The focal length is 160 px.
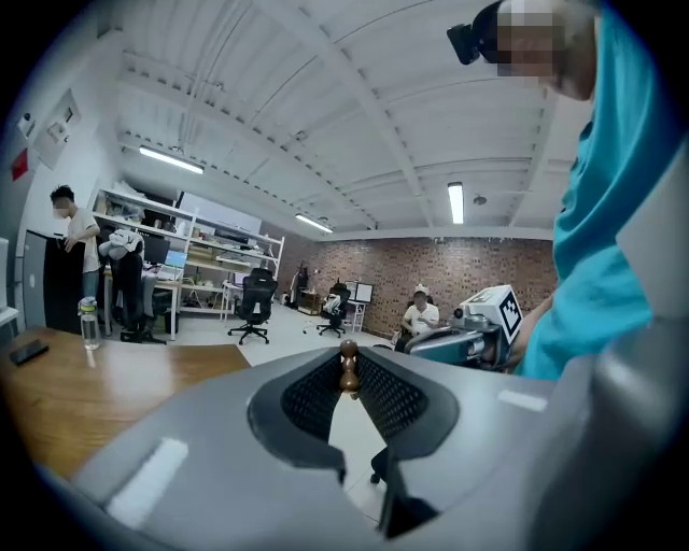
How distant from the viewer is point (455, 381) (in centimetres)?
4.6

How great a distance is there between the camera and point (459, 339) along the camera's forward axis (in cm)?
15.8

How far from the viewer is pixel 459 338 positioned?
0.523 ft

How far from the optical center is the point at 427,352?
0.166 metres

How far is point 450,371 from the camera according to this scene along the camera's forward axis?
51 millimetres
